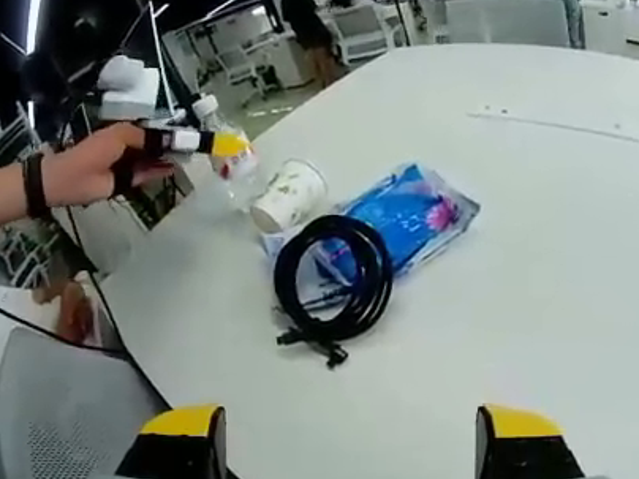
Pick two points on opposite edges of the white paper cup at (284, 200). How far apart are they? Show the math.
Physical size ~ 9.6 cm
Opposite edges: (259, 226), (316, 169)
Apparent size = sqrt((316 - 259)**2 + (226 - 169)**2) = 81 px
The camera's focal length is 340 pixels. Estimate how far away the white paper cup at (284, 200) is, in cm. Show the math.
Depth = focal length * physical size / apparent size = 340 * 9.6 / 81 = 40.3 cm
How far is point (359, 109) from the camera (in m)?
0.647
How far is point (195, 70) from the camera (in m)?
4.453
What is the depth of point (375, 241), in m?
0.280
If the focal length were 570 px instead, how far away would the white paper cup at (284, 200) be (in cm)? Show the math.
Depth = focal length * physical size / apparent size = 570 * 9.6 / 81 = 67.6 cm
